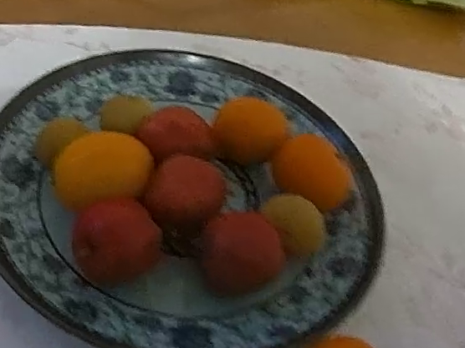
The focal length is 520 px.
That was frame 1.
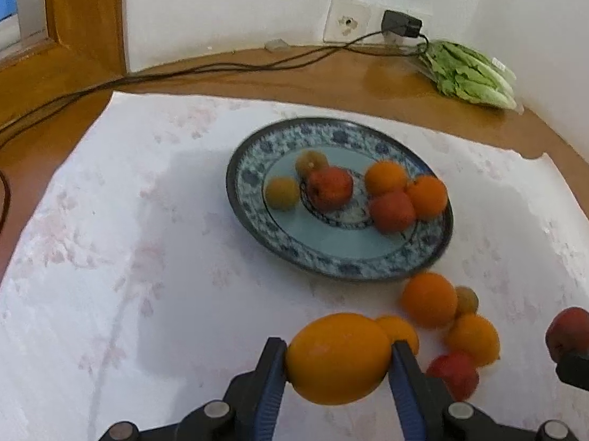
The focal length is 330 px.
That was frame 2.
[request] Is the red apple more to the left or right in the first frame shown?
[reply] Left
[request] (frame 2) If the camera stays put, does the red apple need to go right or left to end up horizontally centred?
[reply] Left
